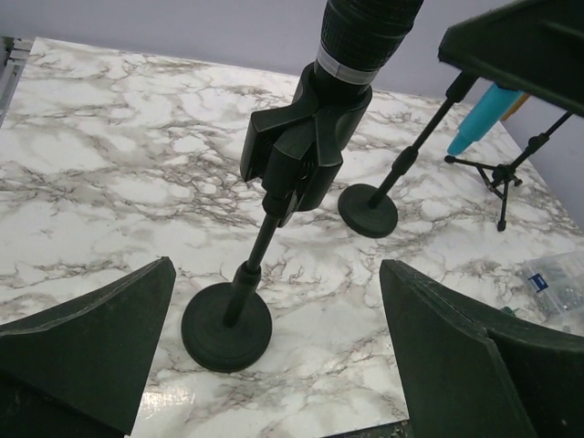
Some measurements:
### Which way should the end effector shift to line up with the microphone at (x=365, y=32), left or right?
right

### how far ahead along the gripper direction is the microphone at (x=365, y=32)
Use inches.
approx. 3.8 inches

